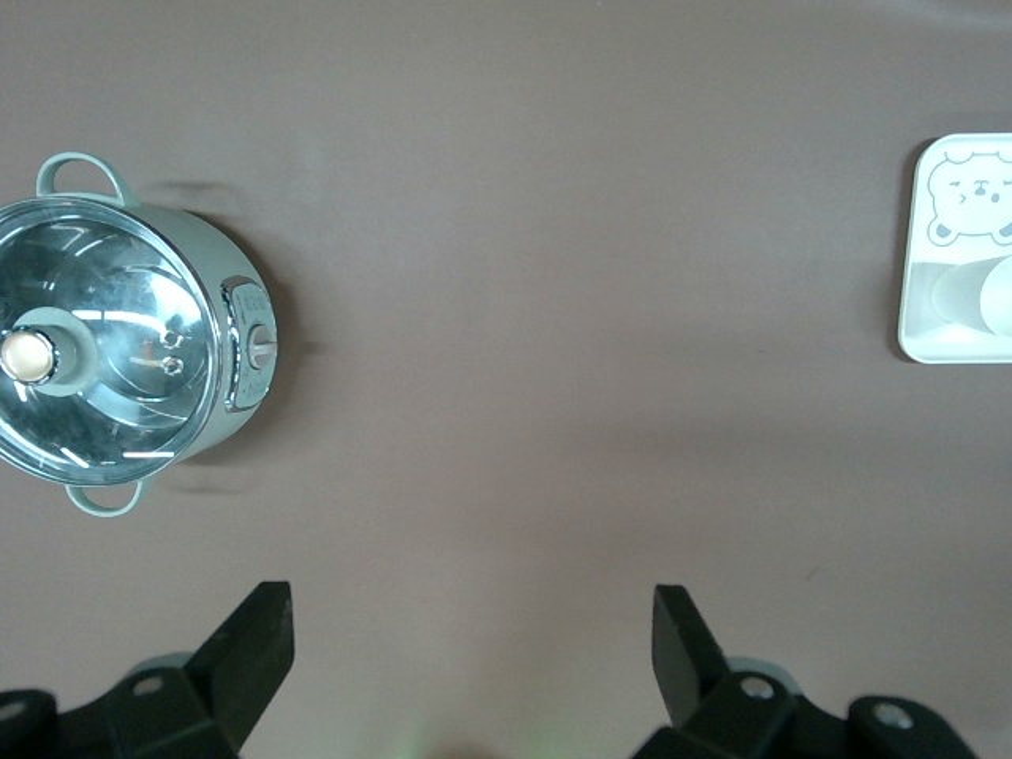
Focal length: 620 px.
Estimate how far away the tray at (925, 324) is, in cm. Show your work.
Real size ~ 22.1 cm
Edge pixels: (954, 135), (954, 362)
Apparent size = 362 - 135 = 227 px
Distance = focal length * real size / apparent size = 620 * 22.1 / 227 = 60.4 cm
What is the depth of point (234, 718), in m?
0.123
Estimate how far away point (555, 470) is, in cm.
65.7
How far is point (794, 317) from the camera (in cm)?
62.3
